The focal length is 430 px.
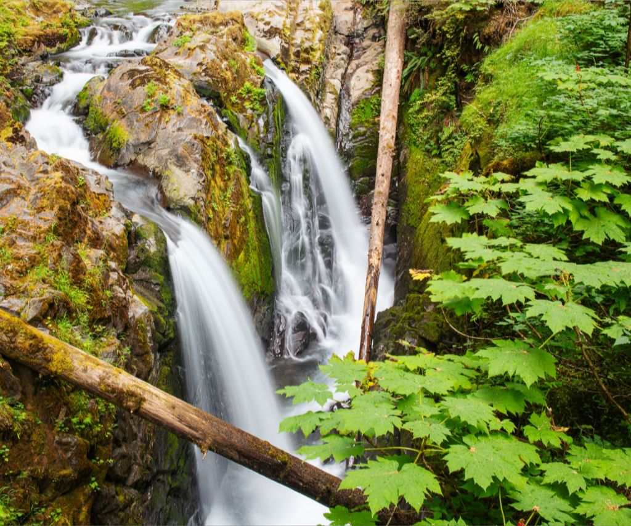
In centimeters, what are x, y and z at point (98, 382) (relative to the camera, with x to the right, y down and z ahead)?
(-142, 78, 279)

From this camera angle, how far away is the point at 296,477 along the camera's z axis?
2.69 metres

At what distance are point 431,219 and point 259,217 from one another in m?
5.09

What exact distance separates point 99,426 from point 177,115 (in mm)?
4876

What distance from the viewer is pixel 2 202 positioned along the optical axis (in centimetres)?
346

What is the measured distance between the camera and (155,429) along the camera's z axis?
3834 mm

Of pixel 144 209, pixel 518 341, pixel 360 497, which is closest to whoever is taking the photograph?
pixel 518 341

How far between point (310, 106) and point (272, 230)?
3.96 metres

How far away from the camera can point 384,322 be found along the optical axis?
642 centimetres

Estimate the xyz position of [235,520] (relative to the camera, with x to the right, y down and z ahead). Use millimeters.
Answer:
(-869, 2806, 4656)

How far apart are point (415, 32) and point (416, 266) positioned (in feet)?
18.3

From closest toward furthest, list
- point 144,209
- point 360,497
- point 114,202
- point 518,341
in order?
point 518,341
point 360,497
point 114,202
point 144,209

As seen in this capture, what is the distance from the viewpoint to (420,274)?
10.00 ft

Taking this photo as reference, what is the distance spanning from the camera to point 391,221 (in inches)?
360

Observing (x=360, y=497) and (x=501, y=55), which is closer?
(x=360, y=497)

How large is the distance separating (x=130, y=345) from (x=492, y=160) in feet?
13.7

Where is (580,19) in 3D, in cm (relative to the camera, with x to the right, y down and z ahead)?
(280, -258, 452)

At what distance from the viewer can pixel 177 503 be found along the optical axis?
412 cm

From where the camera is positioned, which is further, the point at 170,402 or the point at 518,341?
the point at 170,402

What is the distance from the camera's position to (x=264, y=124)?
8383 millimetres

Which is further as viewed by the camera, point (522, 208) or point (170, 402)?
point (522, 208)

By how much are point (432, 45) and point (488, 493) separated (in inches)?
341

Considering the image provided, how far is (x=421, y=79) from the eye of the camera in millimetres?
8828
